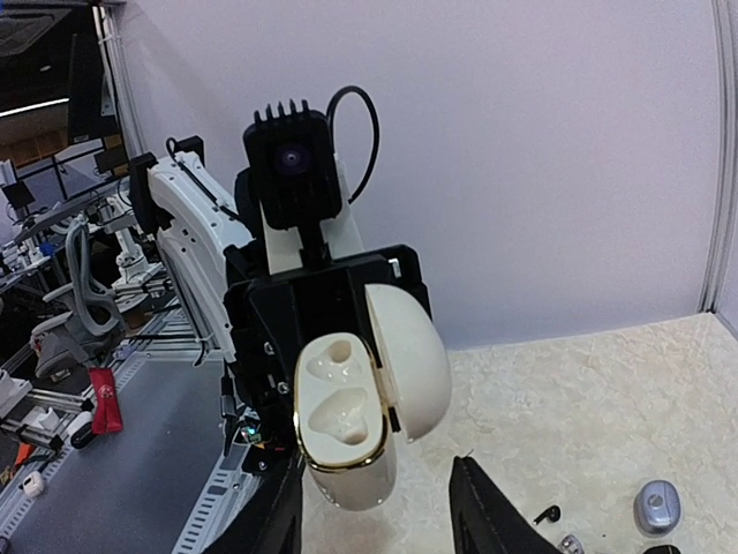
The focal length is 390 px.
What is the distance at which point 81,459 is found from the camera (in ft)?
1.677

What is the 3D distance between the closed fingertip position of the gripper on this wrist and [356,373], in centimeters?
2.9

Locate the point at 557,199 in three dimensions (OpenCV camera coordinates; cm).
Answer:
(28.6, -11.7, 55.0)

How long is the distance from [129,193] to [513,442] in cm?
56.9

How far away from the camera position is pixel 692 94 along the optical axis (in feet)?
1.409

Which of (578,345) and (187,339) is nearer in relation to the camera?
(578,345)

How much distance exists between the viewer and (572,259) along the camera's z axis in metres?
0.589

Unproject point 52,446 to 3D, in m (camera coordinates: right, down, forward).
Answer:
(-0.597, 0.320, 0.521)

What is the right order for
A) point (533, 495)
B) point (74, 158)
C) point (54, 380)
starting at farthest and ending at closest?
point (74, 158) > point (54, 380) > point (533, 495)

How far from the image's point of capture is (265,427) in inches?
19.12

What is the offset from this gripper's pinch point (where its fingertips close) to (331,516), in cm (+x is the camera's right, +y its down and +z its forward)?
(-4.7, 22.6, 30.4)

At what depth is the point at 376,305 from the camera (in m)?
0.099

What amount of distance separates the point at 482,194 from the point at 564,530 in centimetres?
46.1

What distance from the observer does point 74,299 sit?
5.212 feet

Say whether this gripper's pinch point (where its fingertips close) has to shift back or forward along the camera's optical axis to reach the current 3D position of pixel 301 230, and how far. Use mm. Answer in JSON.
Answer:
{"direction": "forward", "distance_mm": 88}

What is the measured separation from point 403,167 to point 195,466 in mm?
539

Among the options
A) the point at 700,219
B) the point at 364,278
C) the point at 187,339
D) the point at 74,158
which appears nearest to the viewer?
the point at 364,278

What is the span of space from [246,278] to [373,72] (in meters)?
0.366

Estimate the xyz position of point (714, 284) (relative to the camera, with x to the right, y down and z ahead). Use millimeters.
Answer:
(646, 17, 543)

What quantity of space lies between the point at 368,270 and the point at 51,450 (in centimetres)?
77.2

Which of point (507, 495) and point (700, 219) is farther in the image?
point (700, 219)

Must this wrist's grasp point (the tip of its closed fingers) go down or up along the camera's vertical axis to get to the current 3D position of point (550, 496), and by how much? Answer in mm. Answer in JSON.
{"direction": "down", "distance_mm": 193}

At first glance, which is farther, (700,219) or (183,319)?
(183,319)

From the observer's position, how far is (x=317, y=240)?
0.622 ft

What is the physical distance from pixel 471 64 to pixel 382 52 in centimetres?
12.5

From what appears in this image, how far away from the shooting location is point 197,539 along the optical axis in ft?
1.234

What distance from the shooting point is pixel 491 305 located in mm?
647
